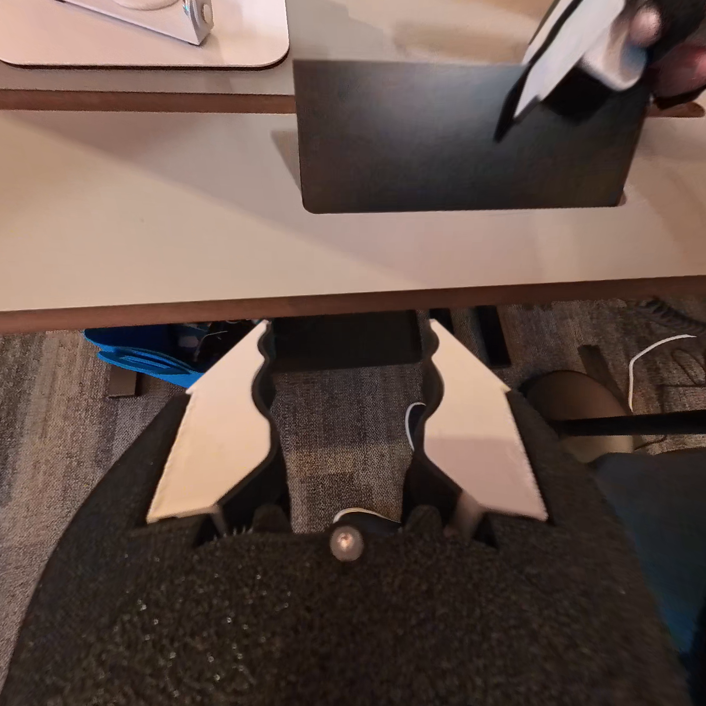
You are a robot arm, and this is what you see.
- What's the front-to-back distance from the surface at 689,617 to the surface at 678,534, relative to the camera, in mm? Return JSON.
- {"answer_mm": 33}
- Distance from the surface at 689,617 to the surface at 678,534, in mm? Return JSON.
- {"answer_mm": 48}
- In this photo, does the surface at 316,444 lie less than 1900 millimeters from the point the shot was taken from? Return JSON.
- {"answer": true}
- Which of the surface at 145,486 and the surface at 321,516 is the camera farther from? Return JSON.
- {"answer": "surface at 321,516"}
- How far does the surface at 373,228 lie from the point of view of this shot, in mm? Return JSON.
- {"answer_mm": 210}
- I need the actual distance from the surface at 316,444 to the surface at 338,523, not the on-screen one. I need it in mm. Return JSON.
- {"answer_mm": 228}
